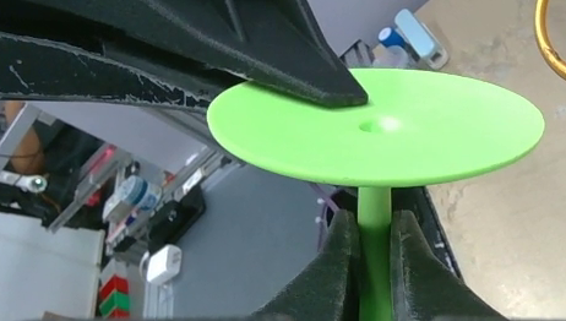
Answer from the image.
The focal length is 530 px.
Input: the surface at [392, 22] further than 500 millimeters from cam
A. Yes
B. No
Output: A
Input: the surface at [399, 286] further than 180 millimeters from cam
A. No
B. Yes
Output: A
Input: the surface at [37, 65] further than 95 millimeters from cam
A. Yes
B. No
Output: A
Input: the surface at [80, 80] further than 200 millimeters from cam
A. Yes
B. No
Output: B
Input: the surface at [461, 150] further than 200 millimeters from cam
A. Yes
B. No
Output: B
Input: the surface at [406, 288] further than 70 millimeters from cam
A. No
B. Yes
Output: B
